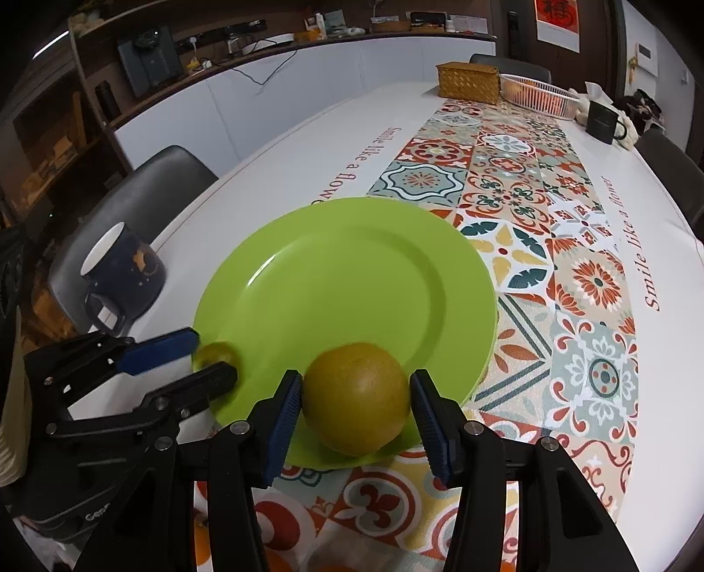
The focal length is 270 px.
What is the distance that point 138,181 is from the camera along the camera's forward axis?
1.058 ft

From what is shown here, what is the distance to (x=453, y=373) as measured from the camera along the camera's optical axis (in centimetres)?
13.7

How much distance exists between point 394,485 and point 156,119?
3.396ft

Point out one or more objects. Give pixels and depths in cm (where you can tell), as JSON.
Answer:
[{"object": "dark blue mug", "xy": [121, 273]}, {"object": "large yellow-green fruit", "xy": [357, 398], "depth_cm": 10.1}, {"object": "lime green plate", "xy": [343, 273], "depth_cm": 20.8}, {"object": "small green fruit", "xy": [216, 354]}]

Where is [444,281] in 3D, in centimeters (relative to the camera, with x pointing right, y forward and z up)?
(6.1, 17.9, 1.5)

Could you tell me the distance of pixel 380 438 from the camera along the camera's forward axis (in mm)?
104

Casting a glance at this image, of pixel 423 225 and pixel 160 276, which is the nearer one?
pixel 423 225

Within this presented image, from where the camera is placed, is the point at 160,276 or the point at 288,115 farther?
the point at 288,115

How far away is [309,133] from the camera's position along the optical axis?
1.484 feet

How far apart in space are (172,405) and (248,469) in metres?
0.059

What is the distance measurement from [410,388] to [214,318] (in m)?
0.156

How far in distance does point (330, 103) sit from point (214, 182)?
119.8cm

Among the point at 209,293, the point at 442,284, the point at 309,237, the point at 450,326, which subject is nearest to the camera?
the point at 450,326

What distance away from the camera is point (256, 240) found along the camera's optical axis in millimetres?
230

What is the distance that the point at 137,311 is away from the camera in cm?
22.7

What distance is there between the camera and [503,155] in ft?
1.000

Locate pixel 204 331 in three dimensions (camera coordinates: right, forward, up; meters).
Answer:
(-0.114, 0.182, -0.021)

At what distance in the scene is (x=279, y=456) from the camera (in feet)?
0.241
